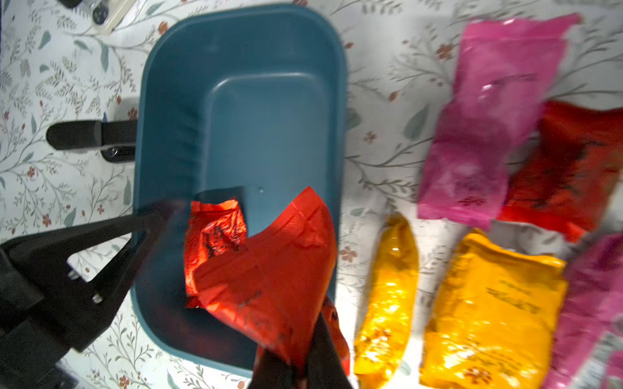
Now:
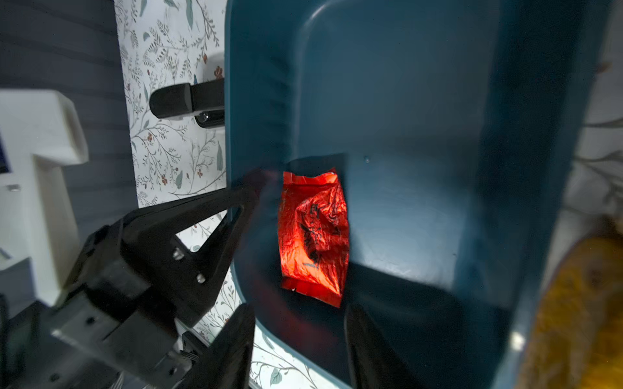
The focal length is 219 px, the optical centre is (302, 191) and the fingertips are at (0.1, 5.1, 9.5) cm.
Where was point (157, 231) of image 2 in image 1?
[53, 251]
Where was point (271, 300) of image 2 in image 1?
[175, 321]
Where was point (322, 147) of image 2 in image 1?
[226, 181]
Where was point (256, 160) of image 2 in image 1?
[165, 191]
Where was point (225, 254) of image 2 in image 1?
[127, 275]
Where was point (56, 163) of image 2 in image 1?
out of view
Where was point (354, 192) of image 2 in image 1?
[251, 216]
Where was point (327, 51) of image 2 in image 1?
[231, 110]
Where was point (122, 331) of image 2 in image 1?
[7, 341]
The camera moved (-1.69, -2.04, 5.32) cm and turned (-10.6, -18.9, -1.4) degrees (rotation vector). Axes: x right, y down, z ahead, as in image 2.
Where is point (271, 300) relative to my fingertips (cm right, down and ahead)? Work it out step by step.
Match in image 1: (175, 321)
Lens distortion: small
Without the rotation = (175, 321) rotated by (10.6, 18.9, 1.4) degrees = (263, 258)
Disparity in y = 258 - 300 = -42 px
Pixels from centre = 258 - 191 = 67 px
Depth = (focal length × move down - pixels from centre × move ahead) / disparity = (219 × (-2.04) - 67 × 5.32) / (-42) = (-446.76 - 356.44) / (-42) = -803.2 / (-42) = 19.1 cm
Right of the camera ≈ -2.7 cm
Down from the camera ≈ 8.9 cm
From the fingertips = (right, down, depth) - fingertips = (-2.7, 8.9, 19.1) - (0.1, 5.1, 9.5) = (-2.8, 3.8, 9.6) cm
If I closed now, would that point be between the fingertips? no
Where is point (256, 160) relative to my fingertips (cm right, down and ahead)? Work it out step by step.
Match in image 1: (165, 191)
Lens distortion: small, but non-square pixels can throw off triangulation
Depth ≈ 17.6 cm
Right of the camera ≈ -3.7 cm
Down from the camera ≈ -2.3 cm
From the fingertips = (right, down, depth) - fingertips = (-3.7, -2.3, 17.6) - (0.1, 5.1, 9.5) = (-3.8, -7.4, 8.1) cm
If I closed now, would that point be between the fingertips? no
